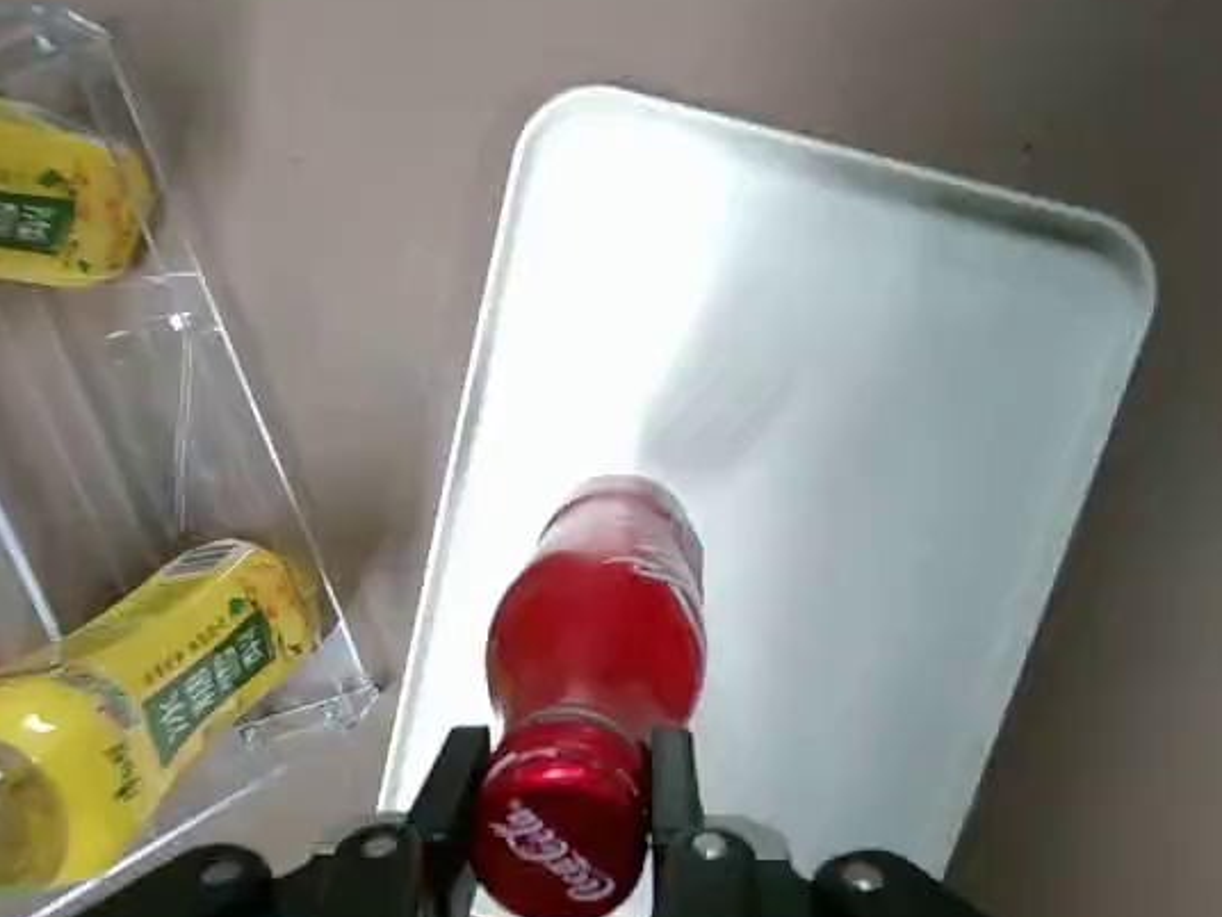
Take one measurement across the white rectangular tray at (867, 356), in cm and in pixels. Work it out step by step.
Physical span ≈ 27.3 cm
Edge pixels: (456, 437), (1057, 568)
Span in pixels = √((1057 − 456)² + (568 − 437)²) = 615 px
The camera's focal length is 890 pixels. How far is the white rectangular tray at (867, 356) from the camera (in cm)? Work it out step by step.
Depth = focal length × physical span / span in pixels = 890 × 27.3 / 615 = 39.5 cm
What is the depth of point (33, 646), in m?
0.419
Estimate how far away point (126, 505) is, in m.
0.403
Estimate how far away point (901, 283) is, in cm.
37.0
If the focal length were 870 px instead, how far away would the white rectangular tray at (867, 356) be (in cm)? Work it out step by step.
Depth = focal length × physical span / span in pixels = 870 × 27.3 / 615 = 38.6 cm
